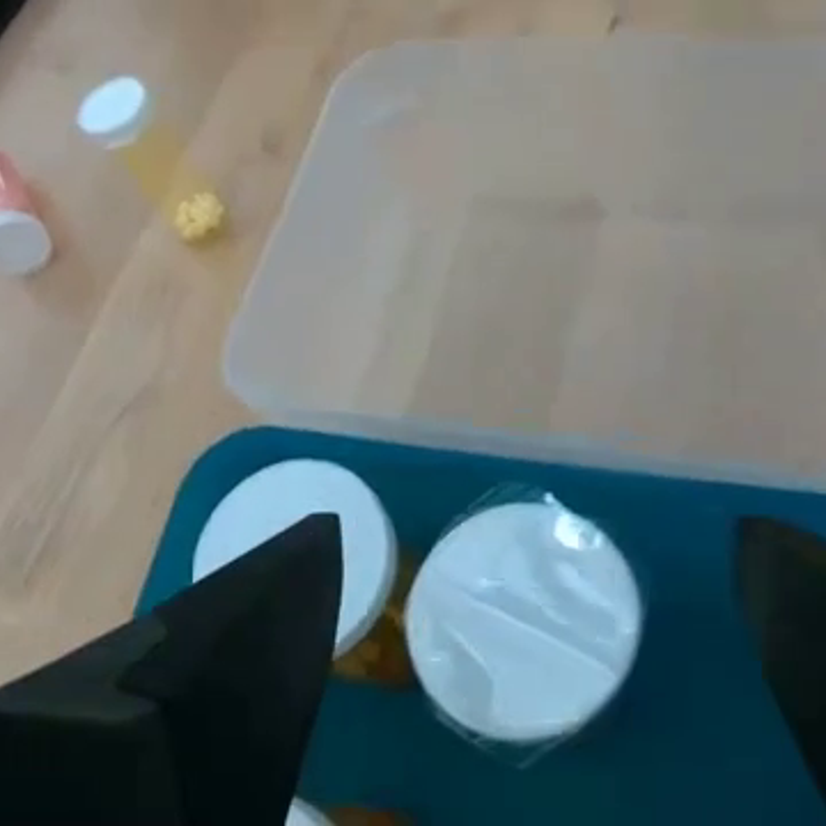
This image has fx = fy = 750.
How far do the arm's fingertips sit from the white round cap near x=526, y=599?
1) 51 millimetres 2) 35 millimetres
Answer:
2) 35 millimetres
